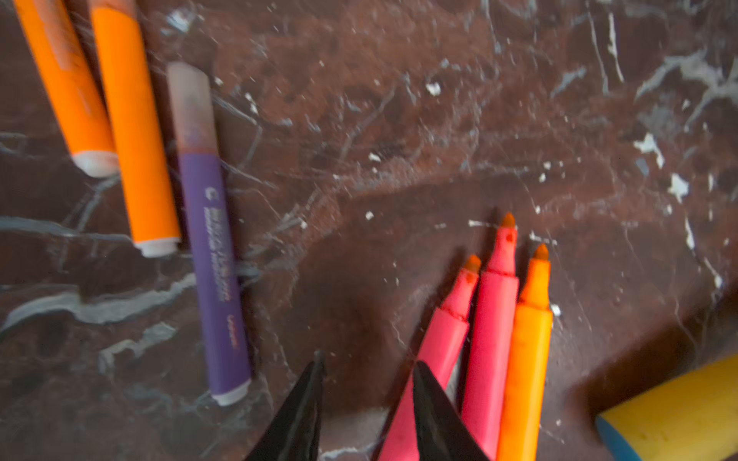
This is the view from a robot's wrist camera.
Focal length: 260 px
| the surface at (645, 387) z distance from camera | 12.3 cm |
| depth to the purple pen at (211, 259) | 10.7 cm |
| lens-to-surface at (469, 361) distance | 11.5 cm |
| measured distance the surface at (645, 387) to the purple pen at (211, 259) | 20.5 cm |
